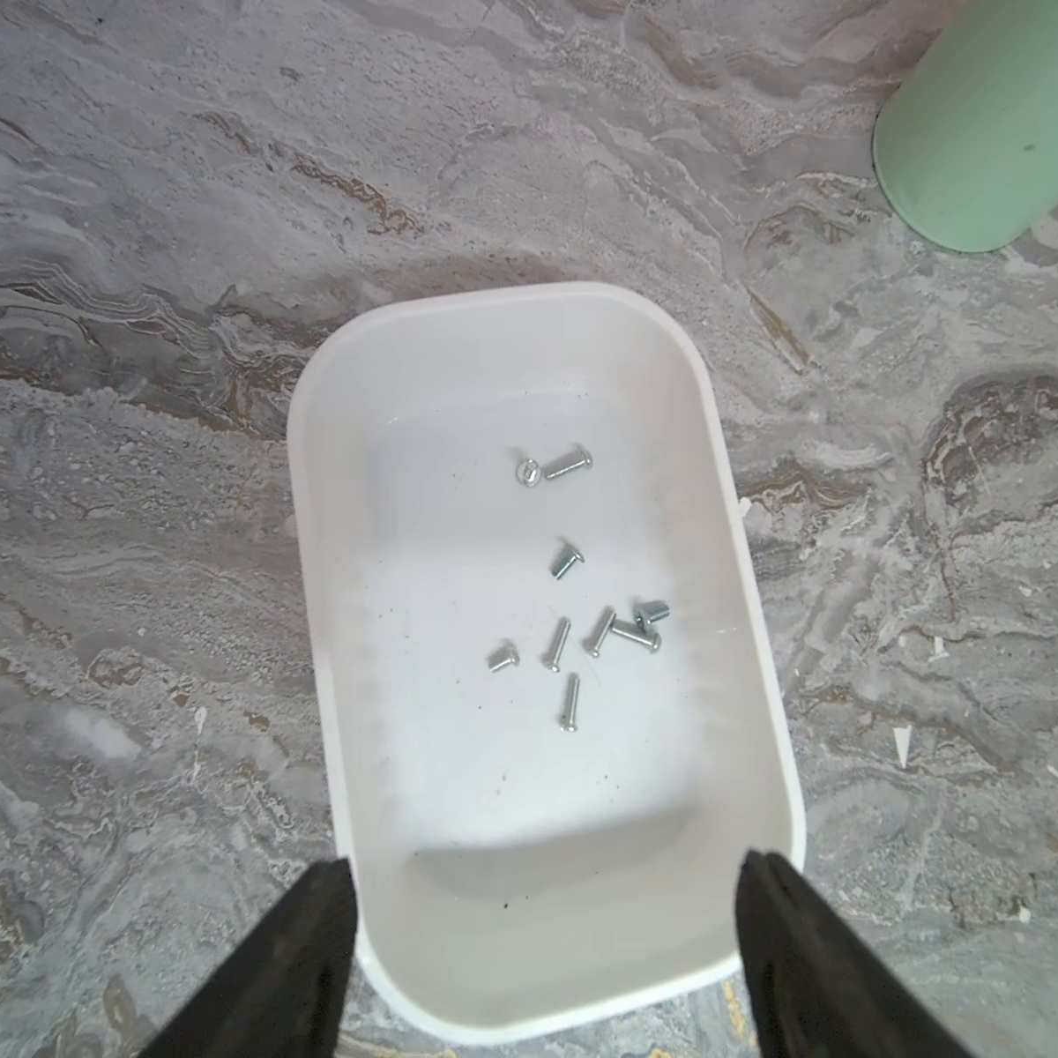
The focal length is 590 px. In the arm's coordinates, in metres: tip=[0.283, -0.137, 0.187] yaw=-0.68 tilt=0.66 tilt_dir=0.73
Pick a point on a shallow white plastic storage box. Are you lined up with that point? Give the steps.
Shallow white plastic storage box: pixel (546, 850)
Where the gripper would land, going straight down: (499, 735)
Gap right in the image: about 0.021 m
Gap up in the image: about -0.045 m
Image right, in the arm's axes = (cos(yaw), sin(yaw)) = (cos(-0.68), sin(-0.68)) = (0.778, -0.629)
Image up, in the arm's axes = (-sin(yaw), cos(yaw)) = (0.629, 0.778)
Move = gap right * image right + gap up * image up = 0.021 * (0.778, -0.629) + (-0.045) * (0.629, 0.778) = (-0.012, -0.048) m
New position = tip + move = (0.283, -0.137) + (-0.012, -0.048) = (0.271, -0.185) m
Length of the move = sqrt((-0.012)^2 + (-0.048)^2) = 0.049 m
Lined up (within 0.02 m)? 0.049 >= 0.02, so no
